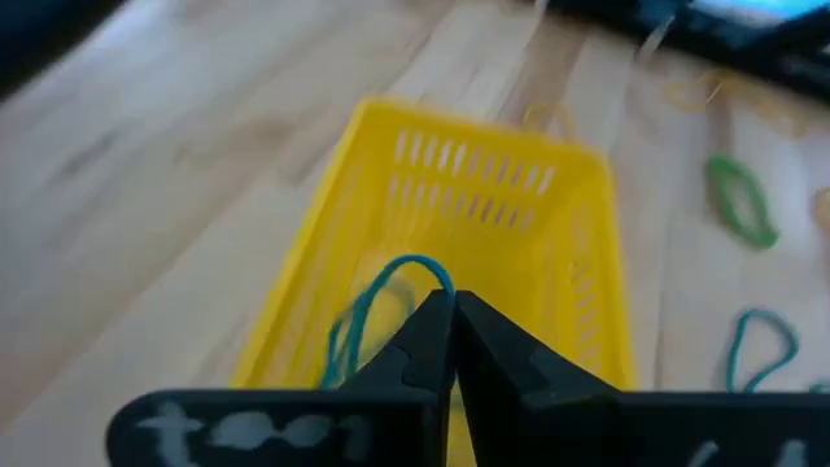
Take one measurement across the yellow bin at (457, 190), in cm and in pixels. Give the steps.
True size: about 12.2 cm
Edge pixels: (296, 243), (618, 244)
Size in the image = sqrt((618 - 296)^2 + (244 - 243)^2) = 322 px
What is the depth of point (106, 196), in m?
0.205
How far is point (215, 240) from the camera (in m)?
0.200
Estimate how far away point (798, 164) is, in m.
0.311
